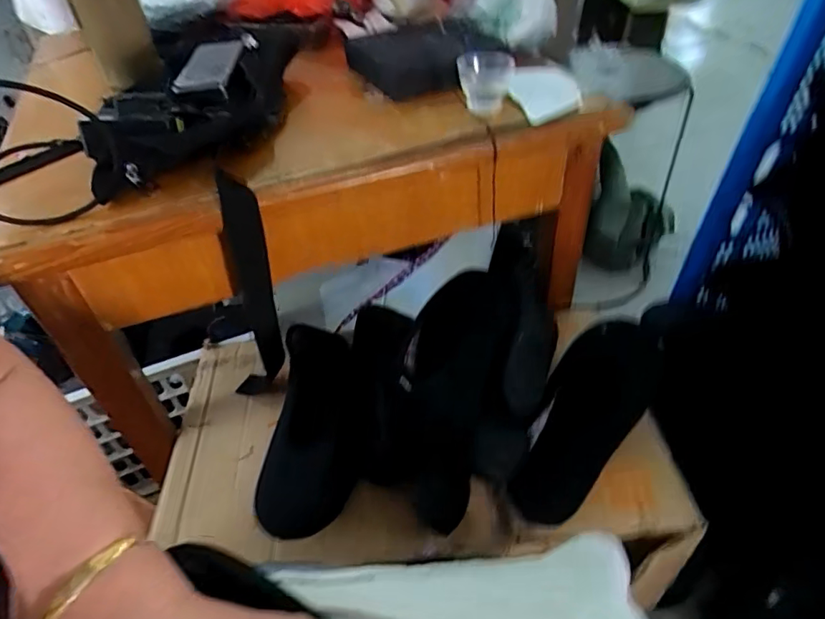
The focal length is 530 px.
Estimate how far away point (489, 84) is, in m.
0.52
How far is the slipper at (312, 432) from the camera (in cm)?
56.3
